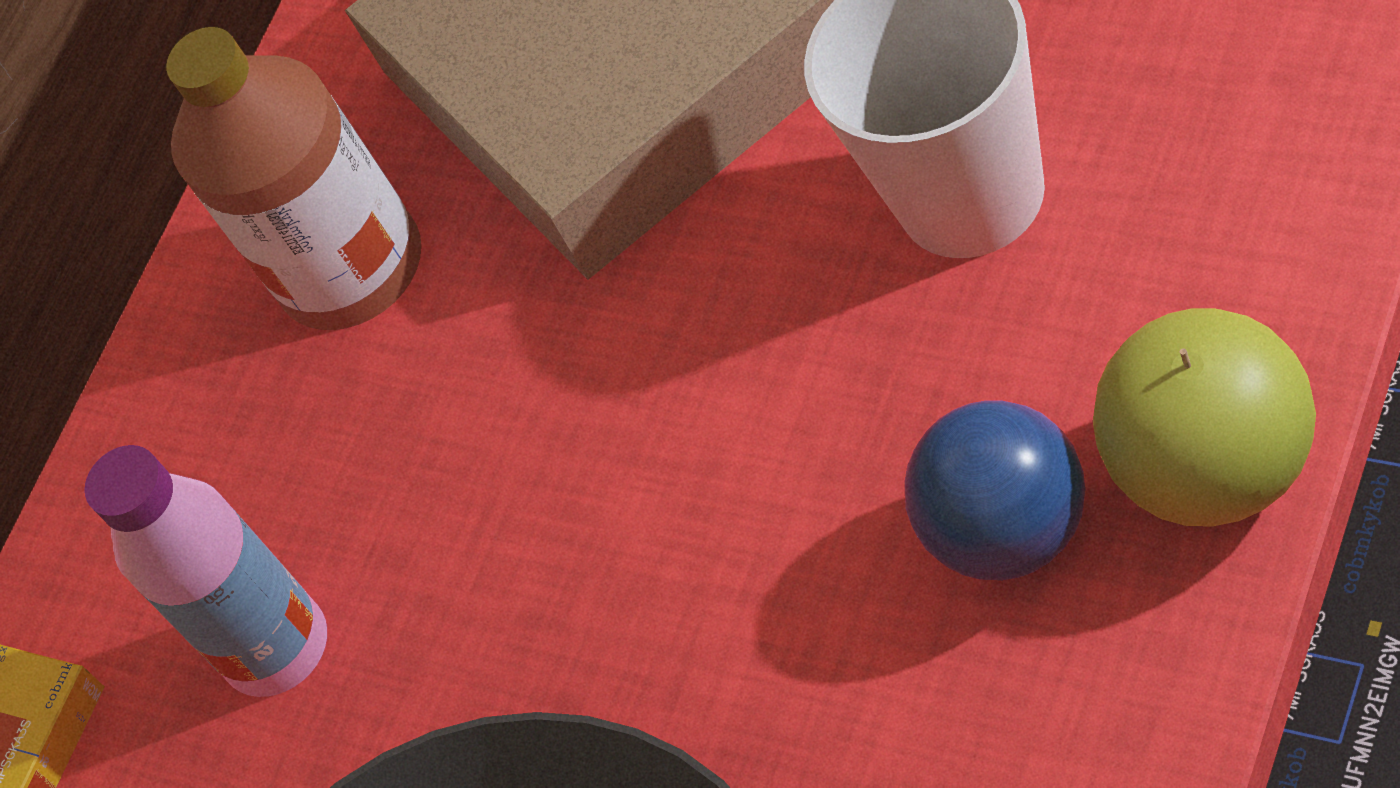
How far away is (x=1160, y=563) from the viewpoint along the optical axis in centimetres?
114.4

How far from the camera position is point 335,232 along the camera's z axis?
1268 mm

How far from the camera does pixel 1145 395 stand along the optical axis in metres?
1.099

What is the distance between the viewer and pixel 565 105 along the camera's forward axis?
1.281 meters

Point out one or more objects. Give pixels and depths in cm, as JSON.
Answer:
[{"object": "bottle", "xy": [207, 573], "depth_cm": 115.4}, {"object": "ball", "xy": [994, 490], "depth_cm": 110.8}]

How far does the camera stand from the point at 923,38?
122.4cm

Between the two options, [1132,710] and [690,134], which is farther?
[690,134]

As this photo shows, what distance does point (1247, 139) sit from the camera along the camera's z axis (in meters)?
1.230

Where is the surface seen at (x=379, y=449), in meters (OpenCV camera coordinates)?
(-0.135, 0.023, 1.279)

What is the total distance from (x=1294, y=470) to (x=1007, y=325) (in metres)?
0.155

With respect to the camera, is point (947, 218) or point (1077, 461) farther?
point (947, 218)

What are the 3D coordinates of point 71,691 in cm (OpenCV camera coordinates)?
(-25.6, 12.1, 123.7)

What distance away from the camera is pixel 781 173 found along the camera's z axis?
1291 millimetres

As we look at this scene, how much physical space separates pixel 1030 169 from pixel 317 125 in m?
0.290

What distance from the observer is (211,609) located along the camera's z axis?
1.170 m

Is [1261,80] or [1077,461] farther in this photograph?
[1261,80]

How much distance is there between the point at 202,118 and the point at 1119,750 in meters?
0.443

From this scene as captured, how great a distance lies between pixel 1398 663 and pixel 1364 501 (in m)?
0.119
